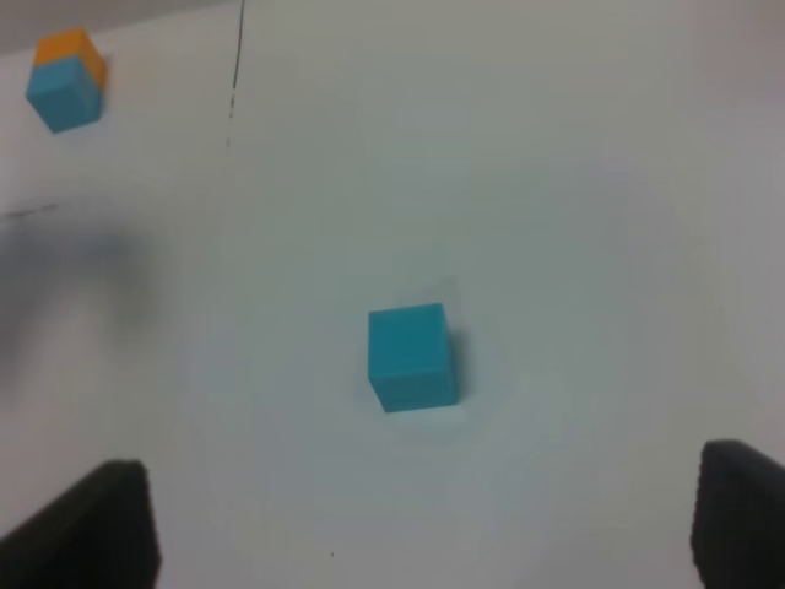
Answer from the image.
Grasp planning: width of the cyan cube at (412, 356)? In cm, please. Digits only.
4.2
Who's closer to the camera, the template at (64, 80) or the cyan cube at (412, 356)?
cyan cube
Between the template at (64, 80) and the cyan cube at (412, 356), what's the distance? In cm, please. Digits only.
39.0
